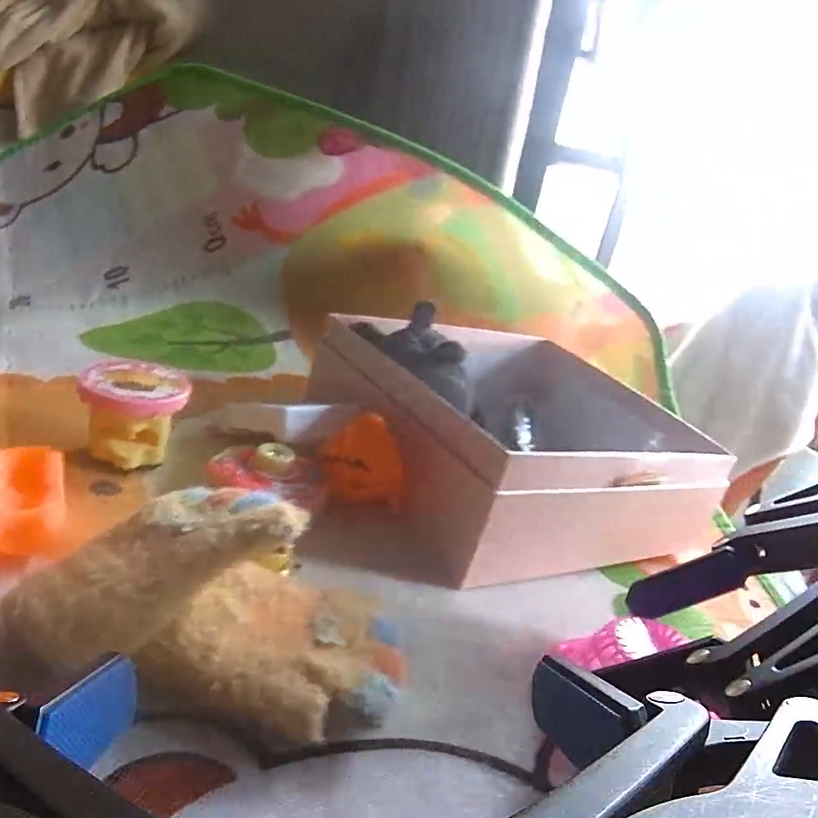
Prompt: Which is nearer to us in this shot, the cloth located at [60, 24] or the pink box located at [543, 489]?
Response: The pink box.

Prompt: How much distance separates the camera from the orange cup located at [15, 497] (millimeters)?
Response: About 217 millimeters.

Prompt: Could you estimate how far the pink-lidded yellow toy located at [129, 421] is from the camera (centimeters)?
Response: About 27.8 centimeters.

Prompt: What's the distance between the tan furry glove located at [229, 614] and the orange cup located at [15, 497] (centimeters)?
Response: About 9.8 centimeters.

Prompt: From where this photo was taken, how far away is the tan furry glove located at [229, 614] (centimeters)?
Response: About 19.1 centimeters.

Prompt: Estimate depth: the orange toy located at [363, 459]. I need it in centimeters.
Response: About 28.7 centimeters.

